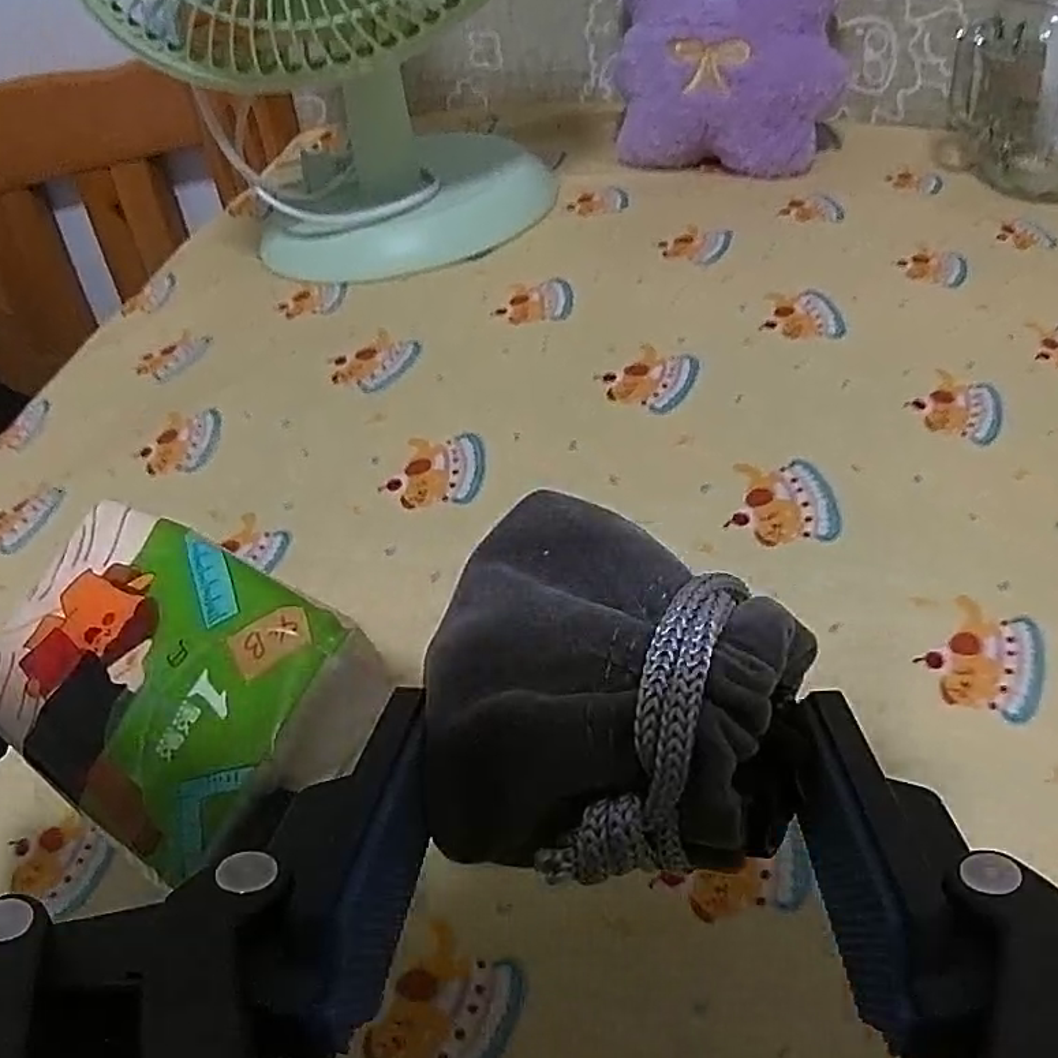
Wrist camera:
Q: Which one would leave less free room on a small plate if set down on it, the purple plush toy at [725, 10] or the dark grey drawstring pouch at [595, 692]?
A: the purple plush toy
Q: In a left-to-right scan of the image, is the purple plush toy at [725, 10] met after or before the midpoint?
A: after
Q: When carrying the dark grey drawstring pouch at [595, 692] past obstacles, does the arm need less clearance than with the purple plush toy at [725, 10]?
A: yes
